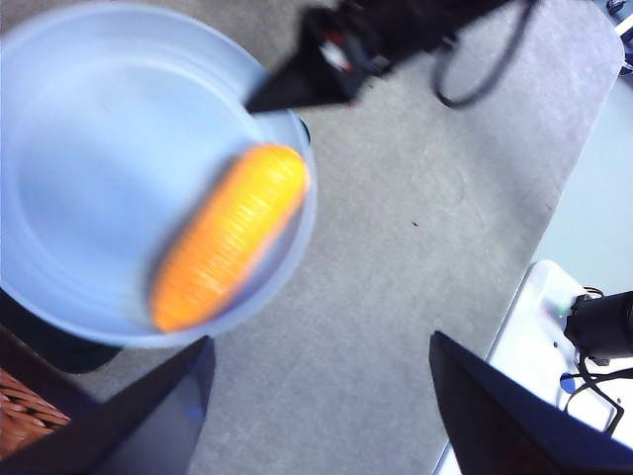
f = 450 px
**is the spot at pixel (339,326) more distant from the lens than the spot at pixel (237,243)
(Y/N)**
Y.

**What's the depth to the spot at pixel (575,147)? No need to be exact.**
22 inches.

**What depth would a depth sensor at the camera report for the spot at pixel (231,329)? No need to be exact.**
13 inches.

**What's the front-to-back distance from the spot at pixel (442,289) to the spot at pixel (595,93), relative to the camera? No need to be exact.**
7 inches.

**From the camera, how far is the spot at pixel (365,351)? No need to be exact.**
15 inches.

**Report the point-to-point distance between the spot at pixel (575,147) and the spot at pixel (237,243). No need to be exact.**
18 inches.

**How far would I have to move to get from the spot at pixel (339,326) to the spot at pixel (442,289) in a straight line? No need to be exact.**
4 inches.

